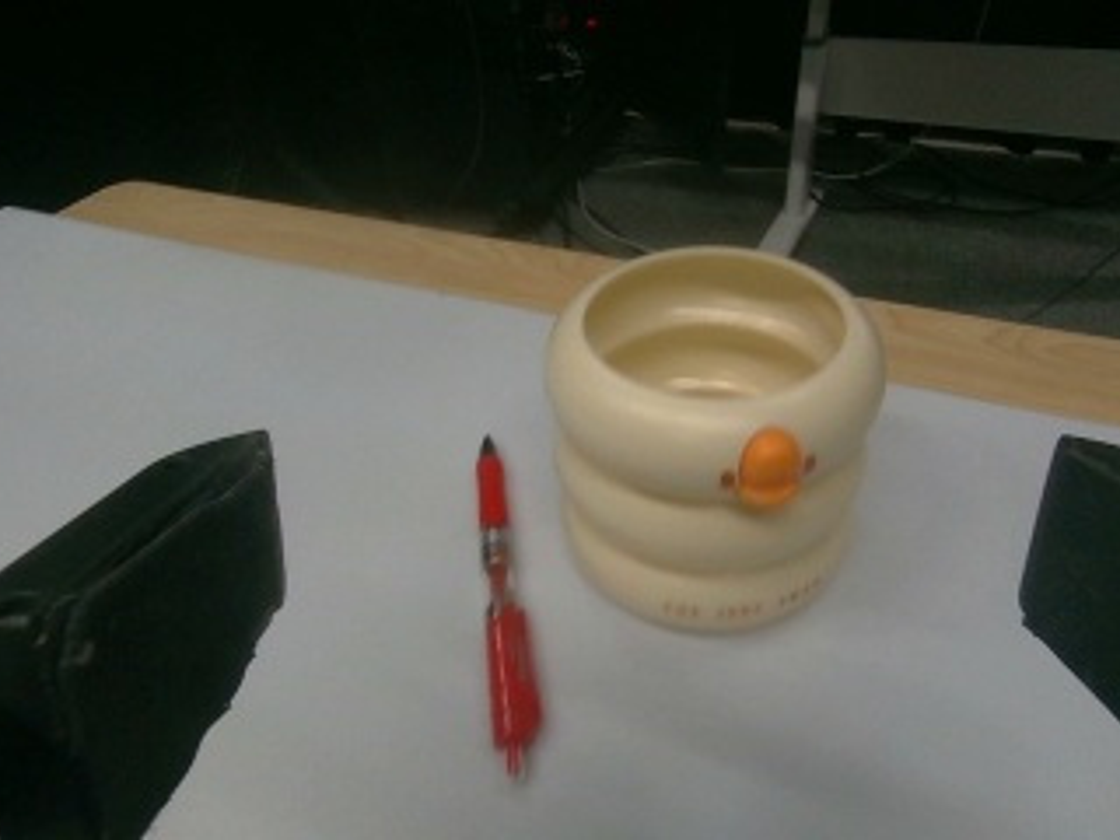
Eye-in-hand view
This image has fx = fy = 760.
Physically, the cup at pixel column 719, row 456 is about 125 mm in length.
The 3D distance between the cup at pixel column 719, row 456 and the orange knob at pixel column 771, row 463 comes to 14 mm.
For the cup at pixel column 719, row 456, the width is 88 mm.
